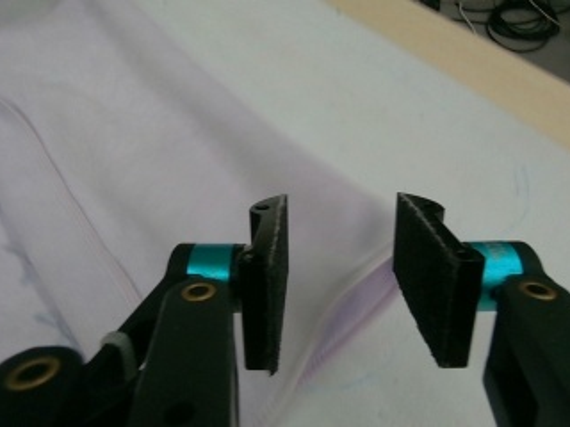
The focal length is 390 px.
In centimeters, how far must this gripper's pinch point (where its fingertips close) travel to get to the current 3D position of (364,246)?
9.4

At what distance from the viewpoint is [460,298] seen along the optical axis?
0.243ft

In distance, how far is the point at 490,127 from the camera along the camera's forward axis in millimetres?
233

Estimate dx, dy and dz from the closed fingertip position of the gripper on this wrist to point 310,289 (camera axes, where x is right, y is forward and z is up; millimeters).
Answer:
(-1, 77, -31)

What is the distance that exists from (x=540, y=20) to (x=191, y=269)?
1574 millimetres

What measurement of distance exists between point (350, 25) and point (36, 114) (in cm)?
23.2

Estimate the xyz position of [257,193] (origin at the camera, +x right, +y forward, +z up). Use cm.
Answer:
(-1.5, 21.8, 1.1)

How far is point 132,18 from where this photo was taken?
317mm

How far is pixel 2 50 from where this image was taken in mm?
311

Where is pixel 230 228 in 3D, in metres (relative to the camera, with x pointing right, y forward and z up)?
(-0.029, 0.209, -0.008)

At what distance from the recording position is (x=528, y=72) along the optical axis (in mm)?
276

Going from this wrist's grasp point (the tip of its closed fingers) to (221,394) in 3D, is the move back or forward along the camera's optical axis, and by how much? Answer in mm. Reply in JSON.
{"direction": "back", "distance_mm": 62}

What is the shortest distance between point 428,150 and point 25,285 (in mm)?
233

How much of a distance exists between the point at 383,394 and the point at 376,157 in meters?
0.128

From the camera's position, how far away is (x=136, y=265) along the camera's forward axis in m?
0.202

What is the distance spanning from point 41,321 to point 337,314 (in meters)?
0.144

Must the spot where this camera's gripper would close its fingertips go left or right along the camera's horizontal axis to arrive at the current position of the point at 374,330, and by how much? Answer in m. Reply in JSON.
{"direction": "right", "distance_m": 0.029}

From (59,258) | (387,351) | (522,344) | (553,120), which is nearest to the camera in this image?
(522,344)

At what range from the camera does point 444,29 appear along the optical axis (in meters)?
0.305

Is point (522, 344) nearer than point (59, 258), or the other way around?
point (522, 344)

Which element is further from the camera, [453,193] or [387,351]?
[453,193]

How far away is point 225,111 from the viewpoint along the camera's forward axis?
0.253m

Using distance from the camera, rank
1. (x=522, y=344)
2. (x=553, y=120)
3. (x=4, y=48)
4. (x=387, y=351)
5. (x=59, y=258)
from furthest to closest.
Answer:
(x=4, y=48)
(x=553, y=120)
(x=59, y=258)
(x=387, y=351)
(x=522, y=344)

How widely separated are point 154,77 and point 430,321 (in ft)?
0.850

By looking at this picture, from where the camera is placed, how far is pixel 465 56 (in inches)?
11.27

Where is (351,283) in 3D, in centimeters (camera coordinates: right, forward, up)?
(3.3, 18.7, -3.4)
